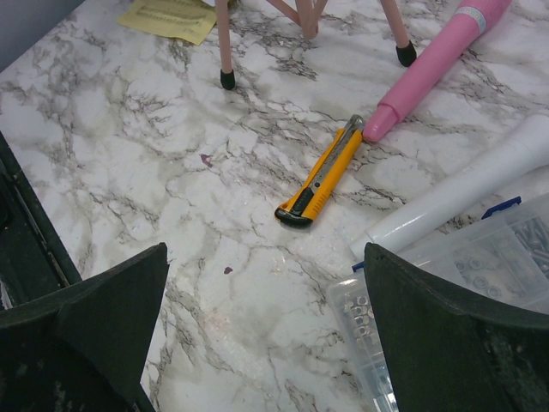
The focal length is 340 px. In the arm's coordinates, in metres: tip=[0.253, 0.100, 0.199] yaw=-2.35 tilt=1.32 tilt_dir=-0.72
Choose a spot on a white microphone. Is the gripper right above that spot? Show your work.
White microphone: pixel (523, 152)
Where the gripper would land: (323, 312)
Error right in the picture ≈ 0.186 m
Error up in the picture ≈ 0.115 m
Picture right, in the arm's axes = (cos(yaw), sin(yaw)) = (cos(-2.35), sin(-2.35)) = (-0.703, -0.711)
Picture up, in the arm's axes = (-sin(yaw), cos(yaw)) = (0.711, -0.703)
Move = error right × picture right + error up × picture up = 0.186 × (-0.703, -0.711) + 0.115 × (0.711, -0.703) = (-0.049, -0.213) m
Target = tip + move = (0.253, 0.100) + (-0.049, -0.213) = (0.204, -0.113) m
Length of the move = √((-0.049)² + (-0.213)²) = 0.219 m
Lined up (within 0.02 m)? 0.219 ≥ 0.02, so no
